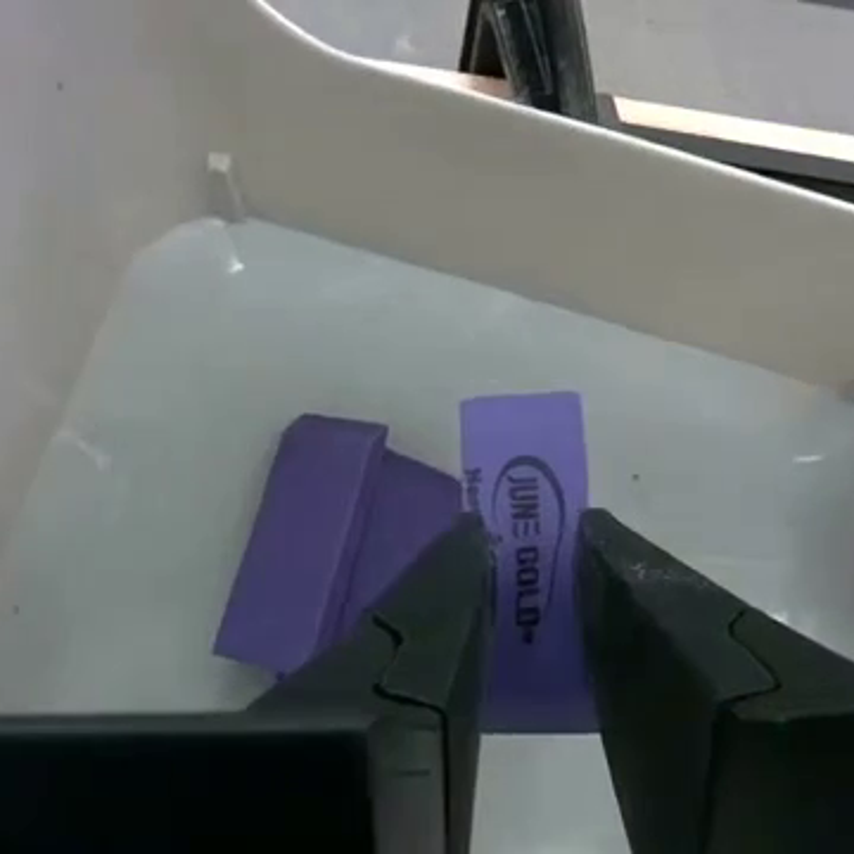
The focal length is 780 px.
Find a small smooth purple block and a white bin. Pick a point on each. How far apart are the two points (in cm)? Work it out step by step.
Small smooth purple block: at (525, 428), depth ≈ 11.3 cm
White bin: at (72, 103), depth ≈ 12.3 cm
Gap in the image plane ≈ 8.9 cm
Depth gap = 12.3 - 11.3 = 1.0 cm
Straight-line distance = sqrt(gap in the image plane^2 + depth gap^2) = sqrt(8.9^2 + 1.0^2) = 9.0 cm
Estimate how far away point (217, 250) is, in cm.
16.1
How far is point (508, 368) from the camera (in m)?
0.16
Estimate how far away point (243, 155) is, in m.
0.14
